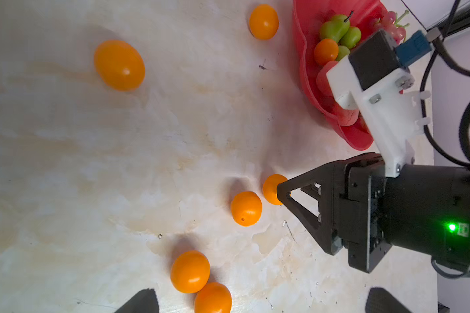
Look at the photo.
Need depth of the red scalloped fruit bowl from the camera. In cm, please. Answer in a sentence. It's 31.4cm away.
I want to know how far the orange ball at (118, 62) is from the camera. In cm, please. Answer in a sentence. The depth is 15.7cm.
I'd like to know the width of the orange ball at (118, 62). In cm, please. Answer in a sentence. I'd say 3.1cm.
